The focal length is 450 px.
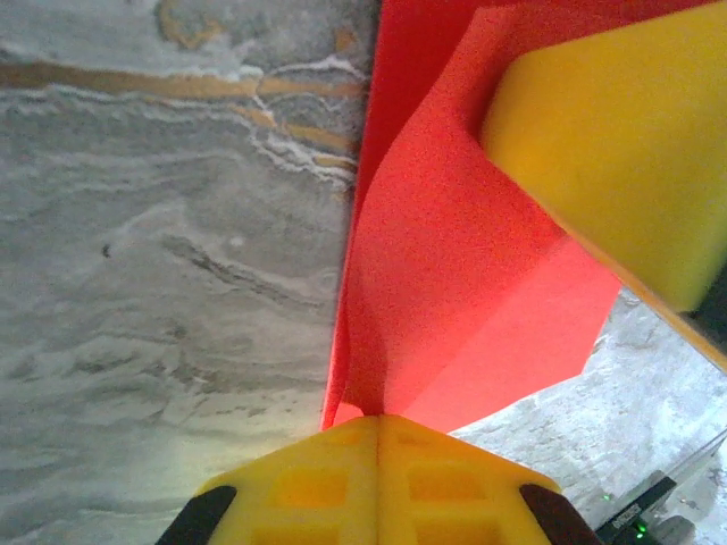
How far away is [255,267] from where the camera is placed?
0.062 metres

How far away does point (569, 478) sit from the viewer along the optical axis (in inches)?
8.56

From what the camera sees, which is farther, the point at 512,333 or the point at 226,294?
the point at 512,333

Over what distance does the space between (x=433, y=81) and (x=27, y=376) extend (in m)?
0.064

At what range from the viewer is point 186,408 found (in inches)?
2.64

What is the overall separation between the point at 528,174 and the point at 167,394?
0.198 feet

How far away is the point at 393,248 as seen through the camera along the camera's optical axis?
0.074 meters

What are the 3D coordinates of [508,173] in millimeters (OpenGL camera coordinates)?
(21, 15, -66)

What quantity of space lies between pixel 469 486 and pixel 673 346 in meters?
0.192

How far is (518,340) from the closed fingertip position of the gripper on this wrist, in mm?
45

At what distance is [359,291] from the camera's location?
0.247 feet

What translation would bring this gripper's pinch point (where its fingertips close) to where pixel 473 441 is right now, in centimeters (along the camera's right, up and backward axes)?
(2.9, -1.5, -3.8)

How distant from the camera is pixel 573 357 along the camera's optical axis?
13.9 cm

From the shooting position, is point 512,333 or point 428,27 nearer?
point 428,27

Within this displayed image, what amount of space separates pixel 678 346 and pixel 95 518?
0.245 m

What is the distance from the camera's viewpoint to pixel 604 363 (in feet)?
0.544

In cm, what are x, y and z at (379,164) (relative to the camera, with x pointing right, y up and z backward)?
(0.2, 1.6, -6.6)

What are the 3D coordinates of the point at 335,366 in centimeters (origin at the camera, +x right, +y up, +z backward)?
(-0.6, -1.7, -8.0)

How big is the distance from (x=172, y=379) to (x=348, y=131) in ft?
0.141

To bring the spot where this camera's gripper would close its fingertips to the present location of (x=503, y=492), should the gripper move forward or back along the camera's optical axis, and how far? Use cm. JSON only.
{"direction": "back", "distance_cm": 3.2}

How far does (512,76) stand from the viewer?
0.216ft

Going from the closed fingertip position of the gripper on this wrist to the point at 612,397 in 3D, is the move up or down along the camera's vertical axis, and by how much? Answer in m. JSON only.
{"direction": "down", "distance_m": 0.020}

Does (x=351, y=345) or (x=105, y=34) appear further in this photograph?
(x=351, y=345)

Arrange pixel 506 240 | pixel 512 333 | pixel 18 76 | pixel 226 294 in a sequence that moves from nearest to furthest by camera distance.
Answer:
pixel 18 76, pixel 226 294, pixel 506 240, pixel 512 333

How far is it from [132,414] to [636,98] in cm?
7.7

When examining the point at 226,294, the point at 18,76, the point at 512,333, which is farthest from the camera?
the point at 512,333

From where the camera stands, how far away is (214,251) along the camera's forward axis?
0.058 meters
